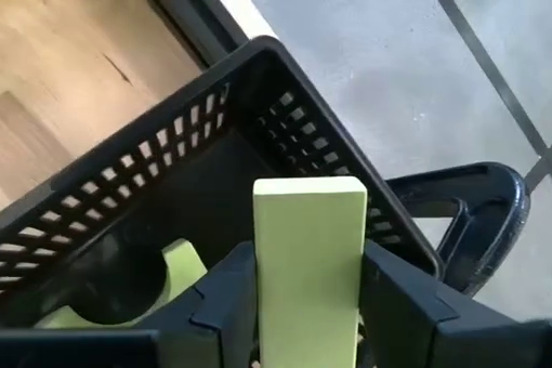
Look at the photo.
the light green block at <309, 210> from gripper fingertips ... 2.4 centimeters.
